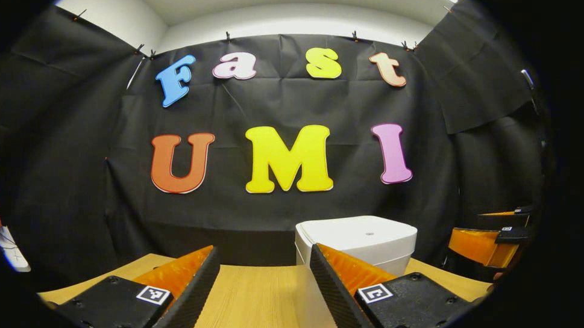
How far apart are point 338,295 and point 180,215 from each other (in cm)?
69.1

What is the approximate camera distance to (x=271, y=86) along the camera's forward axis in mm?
752

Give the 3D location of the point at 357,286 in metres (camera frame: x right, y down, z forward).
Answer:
(0.039, 0.075, 0.081)

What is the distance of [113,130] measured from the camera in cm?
59.0

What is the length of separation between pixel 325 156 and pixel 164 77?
861mm

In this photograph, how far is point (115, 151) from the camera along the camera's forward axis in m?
0.578

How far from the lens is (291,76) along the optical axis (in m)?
0.774

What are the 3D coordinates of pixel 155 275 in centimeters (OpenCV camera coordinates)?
(-7.6, 7.4, 7.2)

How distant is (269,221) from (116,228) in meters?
0.687

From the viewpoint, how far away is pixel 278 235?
0.619 meters

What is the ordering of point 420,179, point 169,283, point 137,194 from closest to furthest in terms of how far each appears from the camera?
point 169,283, point 137,194, point 420,179

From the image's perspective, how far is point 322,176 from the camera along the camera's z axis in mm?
683

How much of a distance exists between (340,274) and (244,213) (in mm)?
578

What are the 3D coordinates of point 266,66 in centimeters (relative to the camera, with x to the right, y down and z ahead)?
(-10.3, -51.0, 77.6)

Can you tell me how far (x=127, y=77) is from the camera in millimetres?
645

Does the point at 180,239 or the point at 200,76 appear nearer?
the point at 180,239

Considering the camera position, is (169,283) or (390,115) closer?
(169,283)

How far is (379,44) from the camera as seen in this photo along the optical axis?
0.828 metres

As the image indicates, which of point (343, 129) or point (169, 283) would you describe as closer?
point (169, 283)

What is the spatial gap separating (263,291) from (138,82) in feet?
3.841

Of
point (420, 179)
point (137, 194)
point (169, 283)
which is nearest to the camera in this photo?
point (169, 283)

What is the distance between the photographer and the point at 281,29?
0.949 meters

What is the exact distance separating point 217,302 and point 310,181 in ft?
1.742
